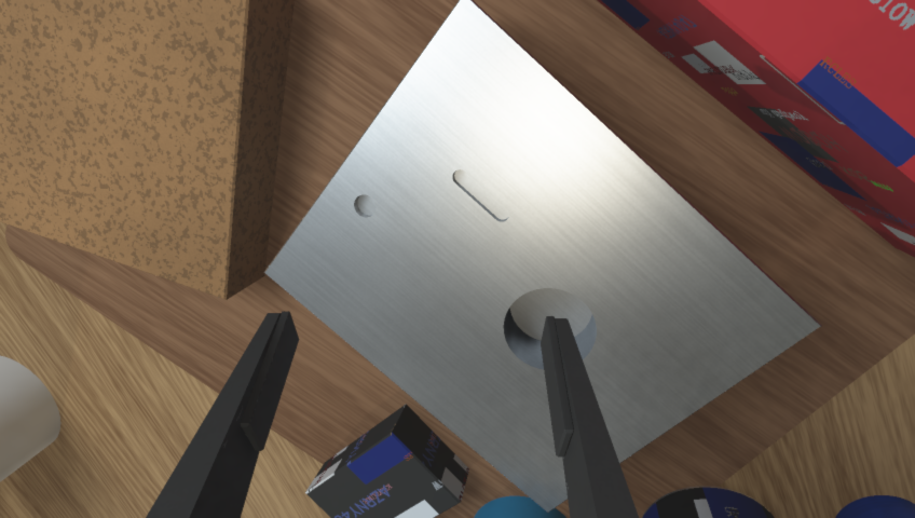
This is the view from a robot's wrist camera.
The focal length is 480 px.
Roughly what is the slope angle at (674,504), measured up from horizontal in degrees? 90
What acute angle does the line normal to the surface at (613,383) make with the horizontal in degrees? 90
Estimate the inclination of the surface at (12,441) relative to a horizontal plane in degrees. 87
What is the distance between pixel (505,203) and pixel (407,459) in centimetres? 15.0
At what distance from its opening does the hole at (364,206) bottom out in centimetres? 0.3
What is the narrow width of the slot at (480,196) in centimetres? 0.5
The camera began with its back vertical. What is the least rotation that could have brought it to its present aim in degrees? 67
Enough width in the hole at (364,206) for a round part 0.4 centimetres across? yes
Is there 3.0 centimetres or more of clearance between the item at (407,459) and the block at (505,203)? yes
